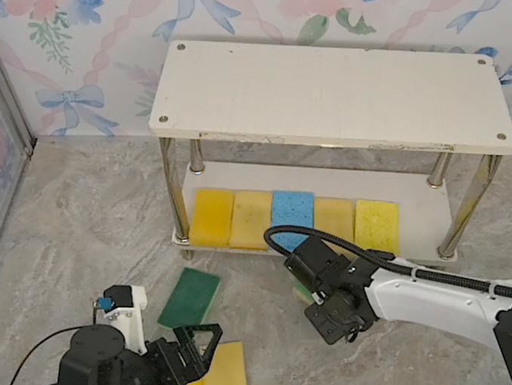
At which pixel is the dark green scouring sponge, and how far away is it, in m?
(194, 291), 0.980 m
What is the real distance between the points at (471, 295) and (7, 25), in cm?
93.3
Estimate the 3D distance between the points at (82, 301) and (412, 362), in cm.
57.4
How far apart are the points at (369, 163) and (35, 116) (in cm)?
72.7
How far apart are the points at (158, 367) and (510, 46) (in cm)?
89.0
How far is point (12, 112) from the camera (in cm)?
118.3
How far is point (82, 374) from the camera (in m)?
0.561
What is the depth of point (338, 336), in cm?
84.3
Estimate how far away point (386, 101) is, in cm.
80.3
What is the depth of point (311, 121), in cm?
77.1
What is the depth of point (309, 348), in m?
0.930
